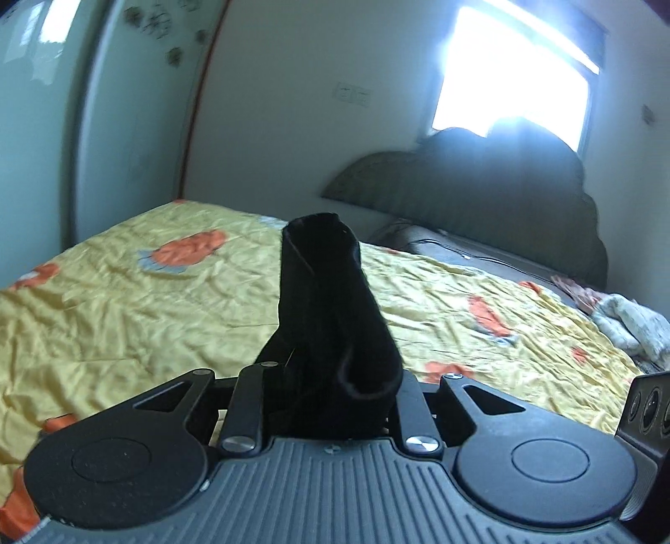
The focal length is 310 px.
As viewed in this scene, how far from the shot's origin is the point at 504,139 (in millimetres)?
1314

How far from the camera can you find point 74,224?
2.348 ft

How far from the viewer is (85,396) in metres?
0.191

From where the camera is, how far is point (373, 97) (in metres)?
1.305

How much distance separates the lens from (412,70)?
4.096ft

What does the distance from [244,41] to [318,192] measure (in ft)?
2.922

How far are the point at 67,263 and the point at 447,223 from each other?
1534 mm

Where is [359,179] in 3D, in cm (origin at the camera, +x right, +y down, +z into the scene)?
(13.3, -47.9, 143.4)

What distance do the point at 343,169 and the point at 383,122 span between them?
308 millimetres

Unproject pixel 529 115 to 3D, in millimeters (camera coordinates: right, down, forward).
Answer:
(1128, -937, 1329)

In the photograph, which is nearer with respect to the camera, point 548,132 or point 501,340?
point 501,340

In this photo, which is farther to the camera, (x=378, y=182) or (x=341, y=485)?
(x=378, y=182)

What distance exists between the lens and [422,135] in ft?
4.518

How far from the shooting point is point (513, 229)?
1498 mm

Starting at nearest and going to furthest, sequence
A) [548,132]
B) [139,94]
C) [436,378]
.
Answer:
[436,378] → [139,94] → [548,132]

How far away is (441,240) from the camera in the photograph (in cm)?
125.5

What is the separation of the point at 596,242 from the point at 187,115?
256.4 cm

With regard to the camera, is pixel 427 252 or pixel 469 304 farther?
pixel 427 252

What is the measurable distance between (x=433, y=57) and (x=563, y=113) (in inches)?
35.82

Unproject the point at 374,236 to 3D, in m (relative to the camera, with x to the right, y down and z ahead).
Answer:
(0.212, -0.214, 1.515)

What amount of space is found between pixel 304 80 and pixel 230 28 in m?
0.505

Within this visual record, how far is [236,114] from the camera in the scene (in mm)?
1323

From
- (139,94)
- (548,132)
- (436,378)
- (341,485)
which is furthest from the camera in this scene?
(548,132)
